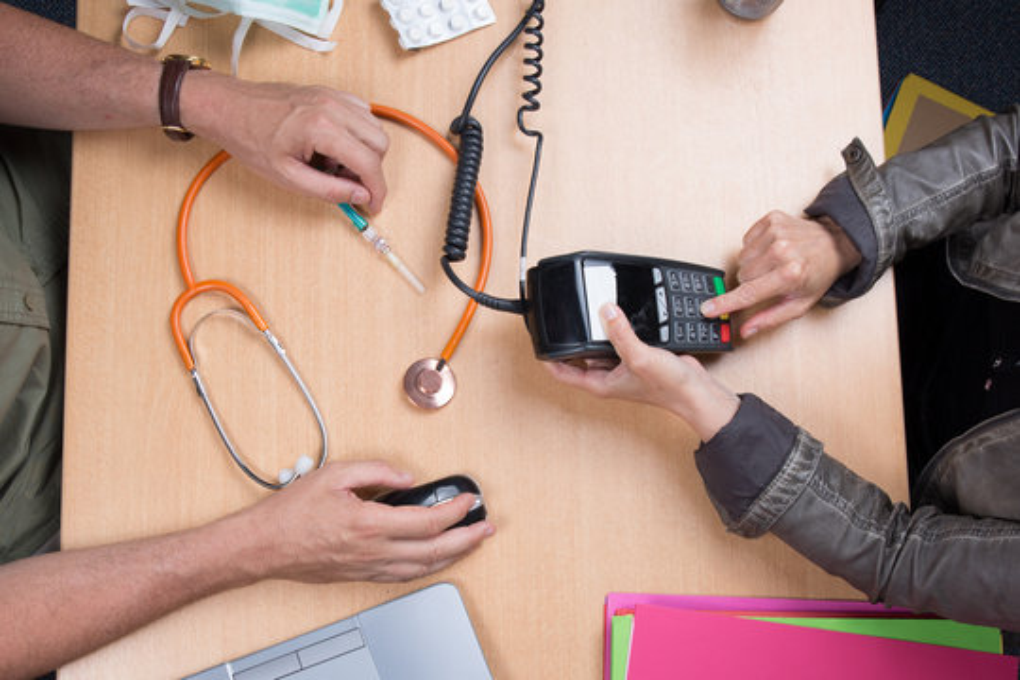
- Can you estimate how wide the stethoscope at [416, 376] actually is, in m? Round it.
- 0.28 m.
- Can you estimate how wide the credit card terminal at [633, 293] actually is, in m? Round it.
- 0.08 m.
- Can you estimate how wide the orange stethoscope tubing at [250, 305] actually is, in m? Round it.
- 0.27 m.
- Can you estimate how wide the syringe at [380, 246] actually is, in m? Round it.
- 0.01 m.
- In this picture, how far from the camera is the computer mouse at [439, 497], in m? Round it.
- 0.84 m.
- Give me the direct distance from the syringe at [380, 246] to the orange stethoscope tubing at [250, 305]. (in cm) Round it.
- 12 cm.
